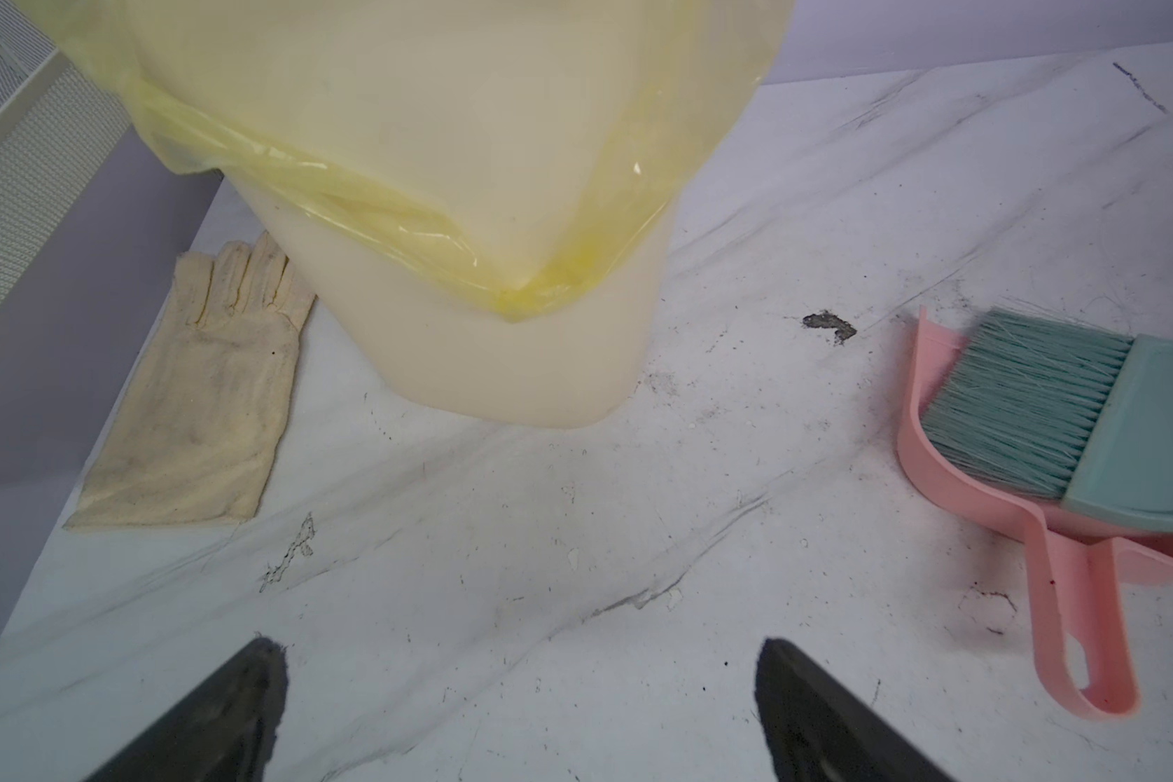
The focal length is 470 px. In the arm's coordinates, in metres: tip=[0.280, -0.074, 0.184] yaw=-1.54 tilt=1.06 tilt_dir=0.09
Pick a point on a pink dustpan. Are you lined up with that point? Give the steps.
Pink dustpan: at (1079, 537)
Going straight down, the gripper lands at: (555, 717)
Offset right in the picture: about 0.270 m
Offset up in the picture: about 0.069 m
Picture right, in the arm's axes = (cos(yaw), sin(yaw)) = (cos(-1.54), sin(-1.54)) = (0.031, -1.000)
Picture up, in the arm's axes = (-sin(yaw), cos(yaw)) = (1.000, 0.031)
Move = offset right * picture right + offset up * picture up = 0.270 * (0.031, -1.000) + 0.069 * (1.000, 0.031) = (0.077, -0.268) m
New position = tip + move = (0.280, -0.074) + (0.077, -0.268) = (0.357, -0.342) m
Distance to move = sqrt(0.077^2 + (-0.268)^2) = 0.279 m
Lined up (within 0.02 m)? 0.279 >= 0.02, so no
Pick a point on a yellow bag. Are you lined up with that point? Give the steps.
Yellow bag: at (276, 85)
Going straight down, the gripper lands at: (555, 717)
Offset right in the picture: about -0.058 m
Offset up in the picture: about 0.125 m
Picture right, in the arm's axes = (cos(yaw), sin(yaw)) = (cos(-1.54), sin(-1.54)) = (0.031, -1.000)
Picture up, in the arm's axes = (-sin(yaw), cos(yaw)) = (1.000, 0.031)
Move = offset right * picture right + offset up * picture up = -0.058 * (0.031, -1.000) + 0.125 * (1.000, 0.031) = (0.123, 0.062) m
New position = tip + move = (0.280, -0.074) + (0.123, 0.062) = (0.403, -0.012) m
Distance to move = sqrt(0.123^2 + 0.062^2) = 0.138 m
Lined up (within 0.02 m)? 0.138 >= 0.02, so no
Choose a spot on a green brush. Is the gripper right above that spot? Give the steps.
Green brush: at (1065, 412)
Going straight down, the gripper lands at: (555, 717)
Offset right in the picture: about 0.284 m
Offset up in the picture: about 0.126 m
Picture right, in the arm's axes = (cos(yaw), sin(yaw)) = (cos(-1.54), sin(-1.54)) = (0.031, -1.000)
Picture up, in the arm's axes = (-sin(yaw), cos(yaw)) = (1.000, 0.031)
Move = offset right * picture right + offset up * picture up = 0.284 * (0.031, -1.000) + 0.126 * (1.000, 0.031) = (0.135, -0.280) m
New position = tip + move = (0.280, -0.074) + (0.135, -0.280) = (0.415, -0.354) m
Distance to move = sqrt(0.135^2 + (-0.280)^2) = 0.311 m
Lined up (within 0.02 m)? 0.311 >= 0.02, so no
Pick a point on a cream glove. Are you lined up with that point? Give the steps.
Cream glove: at (183, 464)
Going straight down, the gripper lands at: (555, 717)
Offset right in the picture: about -0.242 m
Offset up in the picture: about 0.137 m
Picture right, in the arm's axes = (cos(yaw), sin(yaw)) = (cos(-1.54), sin(-1.54)) = (0.031, -1.000)
Picture up, in the arm's axes = (-sin(yaw), cos(yaw)) = (1.000, 0.031)
Move = offset right * picture right + offset up * picture up = -0.242 * (0.031, -1.000) + 0.137 * (1.000, 0.031) = (0.129, 0.246) m
New position = tip + move = (0.280, -0.074) + (0.129, 0.246) = (0.409, 0.172) m
Distance to move = sqrt(0.129^2 + 0.246^2) = 0.278 m
Lined up (within 0.02 m)? 0.278 >= 0.02, so no
